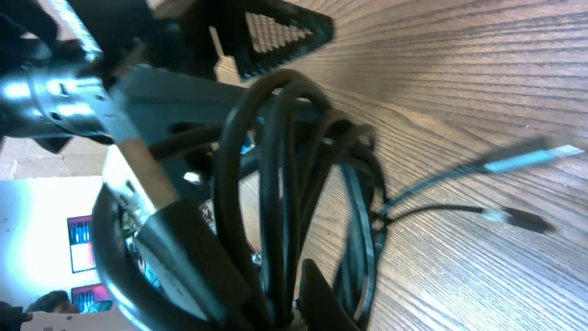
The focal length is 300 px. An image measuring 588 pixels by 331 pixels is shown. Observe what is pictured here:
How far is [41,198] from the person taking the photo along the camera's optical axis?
2530mm

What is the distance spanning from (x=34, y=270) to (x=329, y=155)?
339.7 centimetres

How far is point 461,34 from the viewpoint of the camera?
254 millimetres

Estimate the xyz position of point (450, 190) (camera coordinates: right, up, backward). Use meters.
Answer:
(0.144, -0.024, -0.268)

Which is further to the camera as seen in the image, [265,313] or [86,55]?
[86,55]

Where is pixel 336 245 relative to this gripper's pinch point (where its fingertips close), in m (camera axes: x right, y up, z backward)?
(0.062, -0.075, -0.308)

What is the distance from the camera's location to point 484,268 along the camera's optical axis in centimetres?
24.7

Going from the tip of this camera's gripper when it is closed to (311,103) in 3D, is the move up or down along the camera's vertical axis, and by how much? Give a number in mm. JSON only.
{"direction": "up", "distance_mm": 58}

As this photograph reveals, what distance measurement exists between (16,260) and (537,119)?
3450mm

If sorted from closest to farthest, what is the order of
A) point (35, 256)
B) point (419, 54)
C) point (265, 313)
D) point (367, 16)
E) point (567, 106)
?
point (265, 313)
point (567, 106)
point (419, 54)
point (367, 16)
point (35, 256)

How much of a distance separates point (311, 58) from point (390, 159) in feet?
0.657

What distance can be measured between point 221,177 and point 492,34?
0.849ft

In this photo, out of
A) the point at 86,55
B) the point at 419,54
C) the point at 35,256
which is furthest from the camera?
the point at 35,256

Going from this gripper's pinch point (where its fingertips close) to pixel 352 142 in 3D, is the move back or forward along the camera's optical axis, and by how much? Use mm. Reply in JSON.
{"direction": "forward", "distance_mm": 31}

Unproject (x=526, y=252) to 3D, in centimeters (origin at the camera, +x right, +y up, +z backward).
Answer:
(17.6, -6.6, -22.1)

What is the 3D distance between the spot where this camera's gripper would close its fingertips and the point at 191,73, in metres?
0.128

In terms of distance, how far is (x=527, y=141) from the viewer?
0.714 feet

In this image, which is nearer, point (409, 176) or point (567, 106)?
point (567, 106)

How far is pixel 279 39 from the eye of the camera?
0.194m

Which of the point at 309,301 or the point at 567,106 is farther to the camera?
the point at 567,106

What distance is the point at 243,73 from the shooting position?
21.5cm

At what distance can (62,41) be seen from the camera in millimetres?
163

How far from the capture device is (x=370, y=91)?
0.342 m

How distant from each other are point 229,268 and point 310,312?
20mm

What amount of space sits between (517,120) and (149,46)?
25.5 cm

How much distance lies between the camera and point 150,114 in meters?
0.108

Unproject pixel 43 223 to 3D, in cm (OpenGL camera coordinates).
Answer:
(-213.6, -51.6, -254.4)
